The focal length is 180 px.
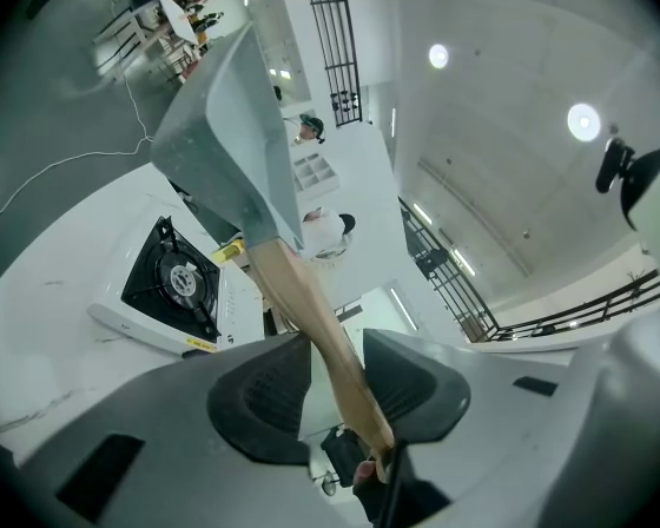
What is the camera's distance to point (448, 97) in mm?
3249

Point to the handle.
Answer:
(318, 325)

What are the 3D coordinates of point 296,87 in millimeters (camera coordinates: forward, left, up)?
(3253, 885, 4437)

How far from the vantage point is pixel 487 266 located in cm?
533.7

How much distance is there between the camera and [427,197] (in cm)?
669.0

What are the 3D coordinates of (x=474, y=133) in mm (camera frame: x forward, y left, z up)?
(3392, -4096, 3600)

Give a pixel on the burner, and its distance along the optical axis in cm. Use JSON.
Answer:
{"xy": [171, 278], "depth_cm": 29.0}

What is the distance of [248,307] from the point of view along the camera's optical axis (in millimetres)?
683

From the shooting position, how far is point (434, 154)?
517.2 centimetres

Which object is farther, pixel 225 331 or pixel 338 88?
pixel 338 88

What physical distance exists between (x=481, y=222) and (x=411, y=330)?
14.195 ft

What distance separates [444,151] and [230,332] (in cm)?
715.1

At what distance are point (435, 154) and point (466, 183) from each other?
5.013 ft

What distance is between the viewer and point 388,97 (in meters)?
4.181

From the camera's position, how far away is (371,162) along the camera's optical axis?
3174 millimetres

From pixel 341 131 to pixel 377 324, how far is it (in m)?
5.126

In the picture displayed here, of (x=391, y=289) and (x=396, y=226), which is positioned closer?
(x=396, y=226)

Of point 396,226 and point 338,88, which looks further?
point 338,88

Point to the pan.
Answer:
(230, 125)

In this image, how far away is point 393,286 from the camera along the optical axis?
4.808 m
